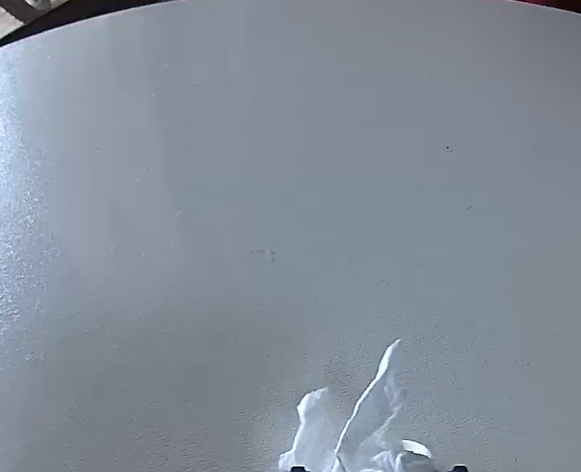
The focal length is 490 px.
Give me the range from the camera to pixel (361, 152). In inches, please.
I'd estimate 8.2 inches.
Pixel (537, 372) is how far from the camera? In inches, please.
Roughly 5.8 inches from the viewpoint.
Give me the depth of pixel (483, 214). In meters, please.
Maybe 0.190 meters.
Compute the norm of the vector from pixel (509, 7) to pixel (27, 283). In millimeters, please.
Roughly 371 millimeters in a straight line.
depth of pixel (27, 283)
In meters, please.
0.166 meters from the camera.
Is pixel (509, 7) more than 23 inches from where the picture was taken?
no
